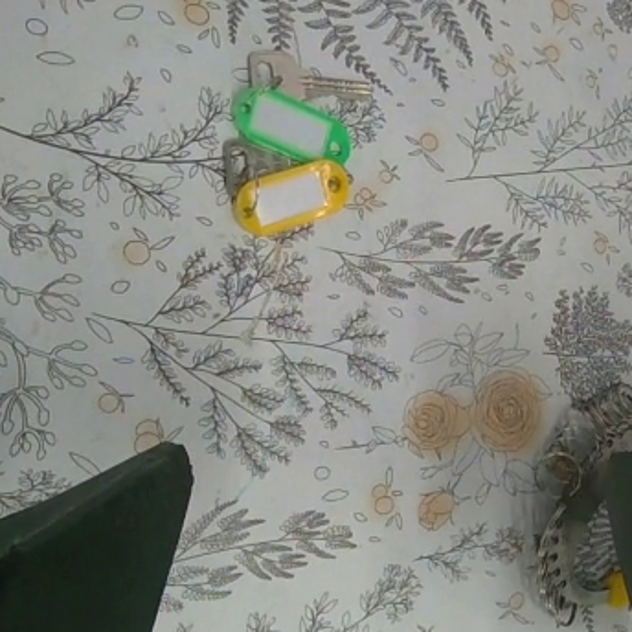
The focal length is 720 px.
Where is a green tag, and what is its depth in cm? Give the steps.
Location: (274, 120)
Edge pixels: (234, 105), (349, 149)
Apparent size = √((349 - 234)² + (149 - 105)²) = 123 px
Physical size ≈ 4.8 cm
Distance from the camera = focal length · physical size / apparent size = 720 · 4.8 / 123 = 28.1 cm
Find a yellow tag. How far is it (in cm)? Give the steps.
Location: (287, 199)
Edge pixels: (235, 214), (348, 182)
Apparent size = √((348 - 235)² + (214 - 182)²) = 117 px
Physical size ≈ 4.9 cm
Distance from the camera = focal length · physical size / apparent size = 720 · 4.9 / 117 = 30.2 cm
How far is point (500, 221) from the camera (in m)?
0.33
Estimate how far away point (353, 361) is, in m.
0.30
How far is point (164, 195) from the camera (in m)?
0.26
